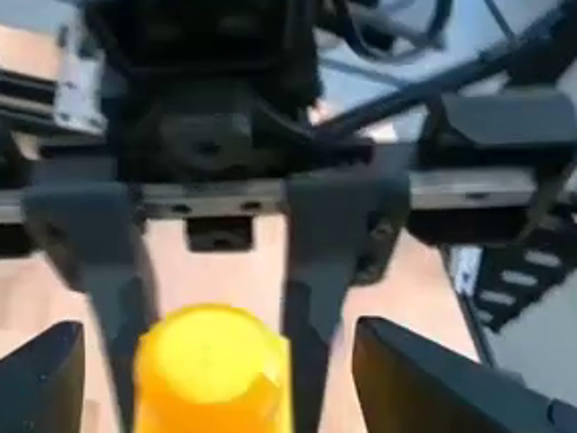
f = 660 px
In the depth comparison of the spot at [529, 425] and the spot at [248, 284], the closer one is the spot at [529, 425].
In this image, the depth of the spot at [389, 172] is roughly 17 cm.
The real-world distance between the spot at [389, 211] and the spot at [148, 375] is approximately 8 cm.
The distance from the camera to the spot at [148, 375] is 11 cm.
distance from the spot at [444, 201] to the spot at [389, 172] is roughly 3 cm
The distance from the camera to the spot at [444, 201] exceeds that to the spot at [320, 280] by 3 cm.
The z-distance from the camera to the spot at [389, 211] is 17 cm.
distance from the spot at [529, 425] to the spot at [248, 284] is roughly 56 cm
